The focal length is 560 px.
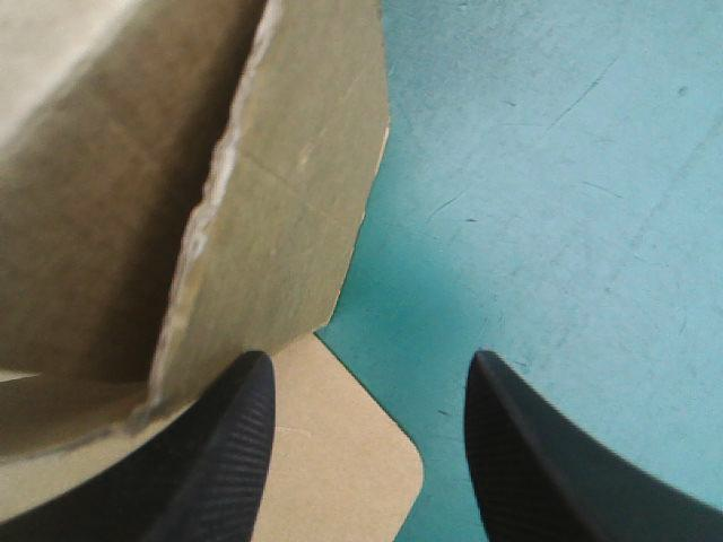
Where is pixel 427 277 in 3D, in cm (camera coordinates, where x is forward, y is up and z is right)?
(25.6, -1.5, 3.1)

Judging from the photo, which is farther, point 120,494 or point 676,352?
point 676,352

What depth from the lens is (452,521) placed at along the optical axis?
25.3cm

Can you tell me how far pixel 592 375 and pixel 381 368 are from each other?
9.4 cm

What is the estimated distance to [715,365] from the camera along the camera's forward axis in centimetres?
24.6

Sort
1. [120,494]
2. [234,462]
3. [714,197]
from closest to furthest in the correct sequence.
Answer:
[120,494]
[234,462]
[714,197]

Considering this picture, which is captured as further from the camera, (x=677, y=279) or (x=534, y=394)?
(x=677, y=279)

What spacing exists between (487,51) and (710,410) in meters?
0.186

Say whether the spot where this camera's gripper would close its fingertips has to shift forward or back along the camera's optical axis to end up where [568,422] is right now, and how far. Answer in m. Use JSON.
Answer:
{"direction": "back", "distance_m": 0.032}

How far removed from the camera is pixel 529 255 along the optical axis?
252 millimetres

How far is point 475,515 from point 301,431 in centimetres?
8.7

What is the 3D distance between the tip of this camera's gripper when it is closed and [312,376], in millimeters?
142

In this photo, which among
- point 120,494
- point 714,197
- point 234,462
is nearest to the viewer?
point 120,494

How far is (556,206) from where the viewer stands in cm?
25.2

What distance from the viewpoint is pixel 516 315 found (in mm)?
253

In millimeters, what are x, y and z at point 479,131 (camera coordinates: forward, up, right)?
(255, 52, 54)

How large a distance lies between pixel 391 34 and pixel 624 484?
0.227m

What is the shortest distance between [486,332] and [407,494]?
8.2cm

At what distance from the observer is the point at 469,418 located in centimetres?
11.5

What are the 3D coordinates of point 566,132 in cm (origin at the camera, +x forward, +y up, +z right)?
(25.1, 5.0, 9.2)

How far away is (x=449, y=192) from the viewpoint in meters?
0.256

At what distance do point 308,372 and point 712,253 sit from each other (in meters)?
0.186

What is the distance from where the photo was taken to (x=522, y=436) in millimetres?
85

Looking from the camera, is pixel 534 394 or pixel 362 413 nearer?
pixel 534 394

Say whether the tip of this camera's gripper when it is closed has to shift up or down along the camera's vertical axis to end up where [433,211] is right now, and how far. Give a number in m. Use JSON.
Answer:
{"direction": "up", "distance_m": 0.047}

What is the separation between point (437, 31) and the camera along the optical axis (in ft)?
0.840

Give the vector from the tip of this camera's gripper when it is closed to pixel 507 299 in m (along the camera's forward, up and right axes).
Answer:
(0.131, 0.007, 0.065)
